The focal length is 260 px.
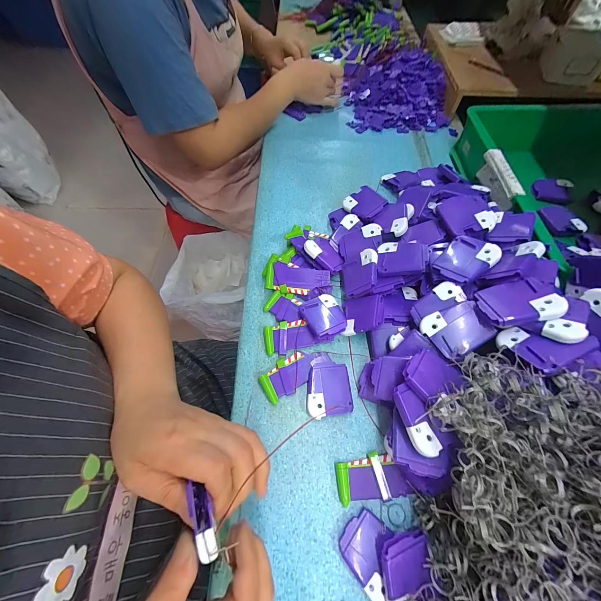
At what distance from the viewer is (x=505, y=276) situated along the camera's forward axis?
277 mm

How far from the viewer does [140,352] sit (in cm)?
26.8

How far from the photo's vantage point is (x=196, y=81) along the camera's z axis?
47.5cm

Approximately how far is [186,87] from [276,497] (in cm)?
63.3

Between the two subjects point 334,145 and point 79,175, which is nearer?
point 334,145

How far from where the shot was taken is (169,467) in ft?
0.60

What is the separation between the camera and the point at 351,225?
0.41m

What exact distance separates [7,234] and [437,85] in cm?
75.7

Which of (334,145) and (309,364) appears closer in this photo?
(309,364)

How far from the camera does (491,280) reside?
28.5 centimetres

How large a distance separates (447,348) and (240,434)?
0.22m

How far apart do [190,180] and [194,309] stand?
34.2 cm

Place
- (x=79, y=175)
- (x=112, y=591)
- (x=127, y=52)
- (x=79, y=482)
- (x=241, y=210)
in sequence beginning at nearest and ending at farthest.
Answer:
(x=79, y=482)
(x=112, y=591)
(x=127, y=52)
(x=241, y=210)
(x=79, y=175)

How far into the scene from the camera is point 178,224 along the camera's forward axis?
0.84m

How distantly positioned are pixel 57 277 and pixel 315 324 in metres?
0.26

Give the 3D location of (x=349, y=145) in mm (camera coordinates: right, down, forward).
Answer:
(101, -321, 544)

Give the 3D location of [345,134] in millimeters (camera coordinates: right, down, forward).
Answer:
(96, -352, 559)

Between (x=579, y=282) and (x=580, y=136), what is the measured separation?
46.1 centimetres

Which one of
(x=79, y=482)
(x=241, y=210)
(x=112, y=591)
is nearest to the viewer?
(x=79, y=482)

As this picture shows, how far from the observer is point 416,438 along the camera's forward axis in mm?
237

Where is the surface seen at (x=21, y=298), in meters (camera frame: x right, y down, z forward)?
(-0.208, -0.001, 0.196)

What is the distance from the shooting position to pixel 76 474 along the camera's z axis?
0.20 meters

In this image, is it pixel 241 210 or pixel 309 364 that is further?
pixel 241 210
